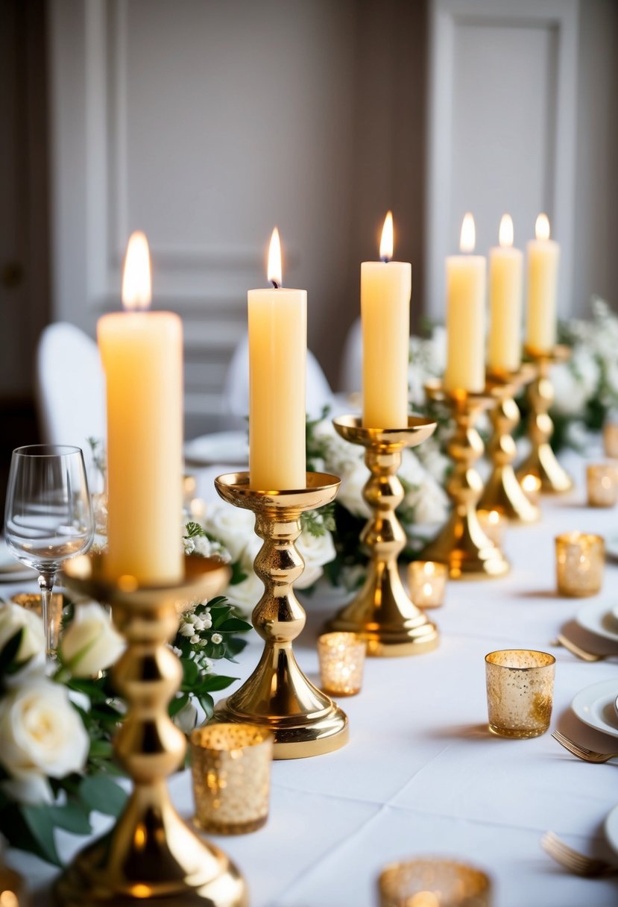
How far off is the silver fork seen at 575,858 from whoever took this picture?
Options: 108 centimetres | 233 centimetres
108 centimetres
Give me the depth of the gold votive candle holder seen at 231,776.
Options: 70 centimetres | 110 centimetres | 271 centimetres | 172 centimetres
110 centimetres
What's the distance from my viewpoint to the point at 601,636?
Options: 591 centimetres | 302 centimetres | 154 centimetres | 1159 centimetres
154 centimetres
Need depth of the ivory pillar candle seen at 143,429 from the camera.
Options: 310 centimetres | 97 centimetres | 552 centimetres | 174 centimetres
97 centimetres
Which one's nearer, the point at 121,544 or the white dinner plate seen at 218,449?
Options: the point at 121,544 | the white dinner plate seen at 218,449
the point at 121,544
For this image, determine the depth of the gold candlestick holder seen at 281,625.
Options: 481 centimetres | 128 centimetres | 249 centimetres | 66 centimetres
128 centimetres
